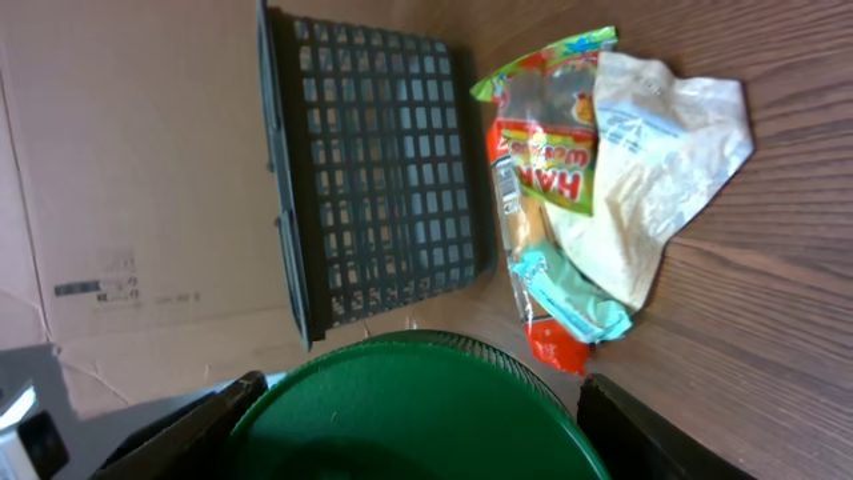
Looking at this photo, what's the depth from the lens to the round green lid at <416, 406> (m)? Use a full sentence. The range from the camera to the round green lid at <416, 406> is 0.071m.
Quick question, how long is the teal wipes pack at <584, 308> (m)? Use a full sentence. Lengthwise, the teal wipes pack at <584, 308> comes in at around 0.115m.
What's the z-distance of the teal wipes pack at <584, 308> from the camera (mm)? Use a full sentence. The distance between the lens and the teal wipes pack at <584, 308> is 392mm.
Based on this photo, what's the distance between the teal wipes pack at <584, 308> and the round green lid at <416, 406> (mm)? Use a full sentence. Going straight from the teal wipes pack at <584, 308> to the round green lid at <416, 406> covers 356mm.
